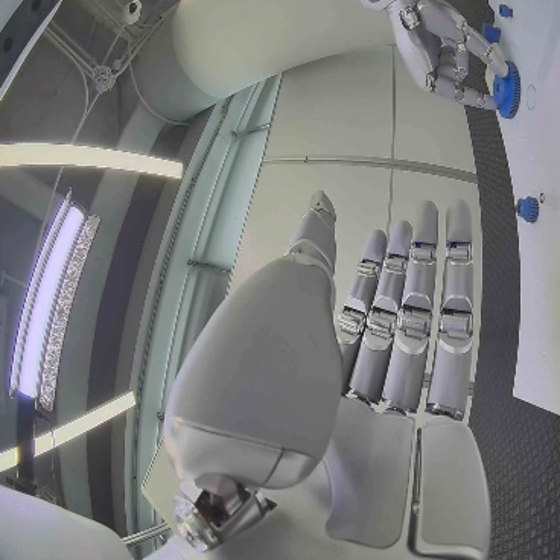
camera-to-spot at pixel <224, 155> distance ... 2.0 m.
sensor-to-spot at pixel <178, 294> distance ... 1.9 m.
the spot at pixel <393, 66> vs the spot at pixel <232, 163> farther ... The spot at pixel <232, 163>.
